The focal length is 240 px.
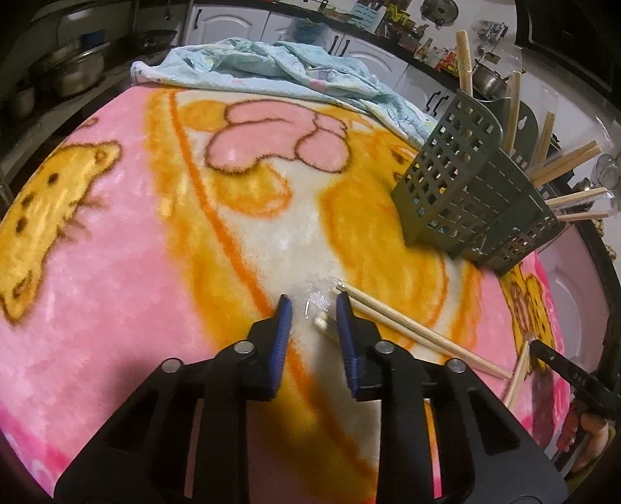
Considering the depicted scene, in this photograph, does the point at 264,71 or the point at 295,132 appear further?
the point at 264,71

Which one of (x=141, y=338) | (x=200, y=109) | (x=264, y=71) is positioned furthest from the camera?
(x=264, y=71)

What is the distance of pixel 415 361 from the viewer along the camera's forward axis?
6.8 centimetres

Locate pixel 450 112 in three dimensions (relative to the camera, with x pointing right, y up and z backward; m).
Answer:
(0.112, 0.107, -0.145)

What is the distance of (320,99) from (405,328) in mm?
310

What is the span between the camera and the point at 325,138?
234 mm

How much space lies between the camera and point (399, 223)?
0.636 feet

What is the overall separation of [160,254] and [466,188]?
19.3 centimetres

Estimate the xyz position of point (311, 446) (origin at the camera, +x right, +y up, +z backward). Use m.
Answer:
(0.000, -0.092, -0.082)

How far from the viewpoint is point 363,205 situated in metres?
0.19

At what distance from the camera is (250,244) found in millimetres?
133

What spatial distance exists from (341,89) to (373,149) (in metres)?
0.13

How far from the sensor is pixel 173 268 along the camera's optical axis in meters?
0.11

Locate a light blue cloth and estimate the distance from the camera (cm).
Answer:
(279, 73), 29.3 cm

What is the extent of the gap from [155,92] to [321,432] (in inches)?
13.70

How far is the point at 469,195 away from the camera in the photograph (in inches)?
5.50

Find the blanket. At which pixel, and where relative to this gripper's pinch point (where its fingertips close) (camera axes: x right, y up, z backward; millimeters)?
(116, 252), offset (-105, 32, 32)

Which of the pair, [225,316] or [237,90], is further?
[237,90]

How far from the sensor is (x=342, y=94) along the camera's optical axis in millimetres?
310

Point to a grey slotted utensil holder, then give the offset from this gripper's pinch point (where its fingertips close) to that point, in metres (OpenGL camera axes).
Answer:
[474,201], offset (0.120, 0.068, -0.013)
